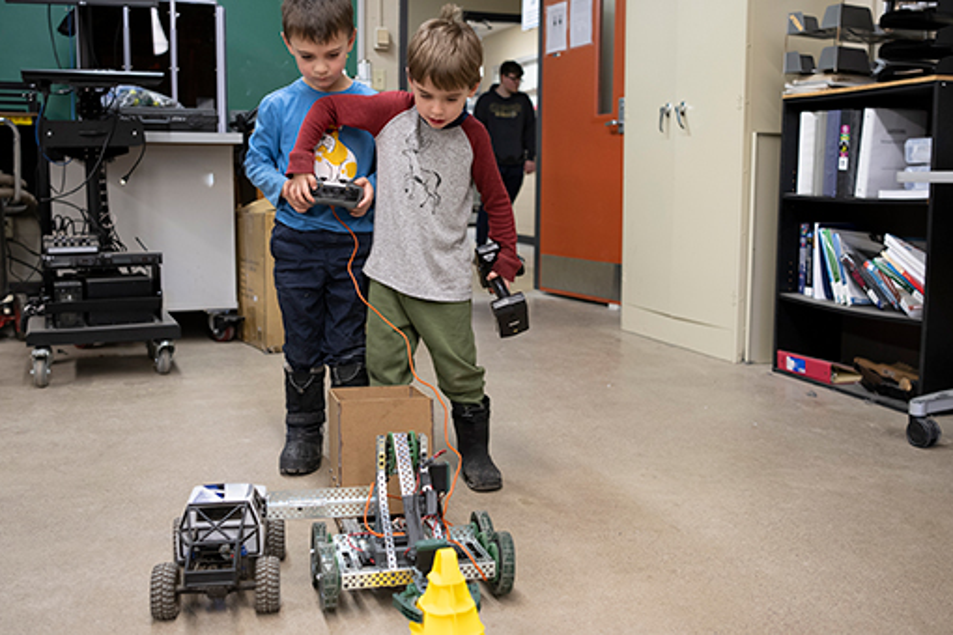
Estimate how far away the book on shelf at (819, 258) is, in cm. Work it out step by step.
Edges: (814, 223), (827, 300)
Real size ≈ 25.4 cm
Size in the image = √((827 − 814)² + (300 − 223)²) = 78 px
Focal length ≈ 920 px
Distance = focal length × real size / size in the image = 920 × 25.4 / 78 = 299.6 cm
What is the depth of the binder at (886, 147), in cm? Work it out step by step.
Edges: (876, 108), (876, 197)
Real size ≈ 27.2 cm
Size in the image = 197 − 108 = 89 px
Distance = focal length × real size / size in the image = 920 × 27.2 / 89 = 281.2 cm
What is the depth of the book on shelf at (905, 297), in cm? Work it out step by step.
Edges: (893, 282), (920, 317)
Real size ≈ 12.8 cm
Size in the image = √((920 − 893)² + (317 − 282)²) = 44 px
Distance = focal length × real size / size in the image = 920 × 12.8 / 44 = 267.6 cm
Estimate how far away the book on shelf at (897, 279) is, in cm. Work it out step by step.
Edges: (873, 259), (923, 297)
Real size ≈ 18.6 cm
Size in the image = √((923 − 873)² + (297 − 259)²) = 63 px
Distance = focal length × real size / size in the image = 920 × 18.6 / 63 = 271.6 cm
